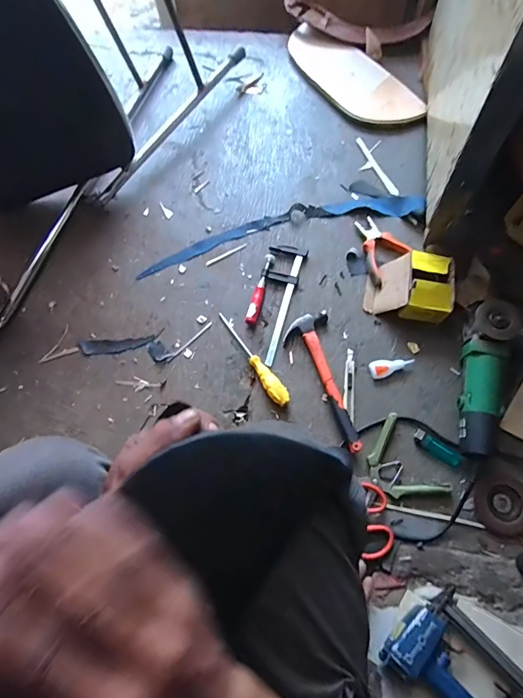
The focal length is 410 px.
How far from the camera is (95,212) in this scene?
902 millimetres

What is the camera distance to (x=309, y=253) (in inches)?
33.16

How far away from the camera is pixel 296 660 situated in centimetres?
34.7

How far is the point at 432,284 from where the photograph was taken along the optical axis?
0.730m

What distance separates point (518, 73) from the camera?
0.526m

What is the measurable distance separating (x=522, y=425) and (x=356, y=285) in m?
0.383

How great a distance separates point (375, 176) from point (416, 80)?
0.288 m

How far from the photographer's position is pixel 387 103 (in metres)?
0.951

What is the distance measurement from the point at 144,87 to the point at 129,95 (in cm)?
4.3

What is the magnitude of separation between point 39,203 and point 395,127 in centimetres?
82.3

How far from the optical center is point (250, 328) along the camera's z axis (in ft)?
2.613

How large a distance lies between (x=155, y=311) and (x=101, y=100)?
44.1 centimetres

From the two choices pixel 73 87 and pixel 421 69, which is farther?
pixel 421 69

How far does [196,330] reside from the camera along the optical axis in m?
0.800

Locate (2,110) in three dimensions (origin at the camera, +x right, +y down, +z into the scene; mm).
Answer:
(-490, -451, 775)

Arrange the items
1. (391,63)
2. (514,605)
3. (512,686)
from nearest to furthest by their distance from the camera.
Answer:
(512,686)
(514,605)
(391,63)

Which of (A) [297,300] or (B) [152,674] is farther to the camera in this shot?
(A) [297,300]

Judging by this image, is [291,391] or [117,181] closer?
[291,391]

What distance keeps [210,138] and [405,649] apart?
1060mm

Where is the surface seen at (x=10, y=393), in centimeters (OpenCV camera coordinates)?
(-47.4, 8.3, 77.2)

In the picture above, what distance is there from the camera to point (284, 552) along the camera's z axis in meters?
0.348

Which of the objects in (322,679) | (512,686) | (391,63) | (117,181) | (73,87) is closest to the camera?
(322,679)

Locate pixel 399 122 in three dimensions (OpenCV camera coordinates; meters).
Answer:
(0.317, -0.522, 0.946)
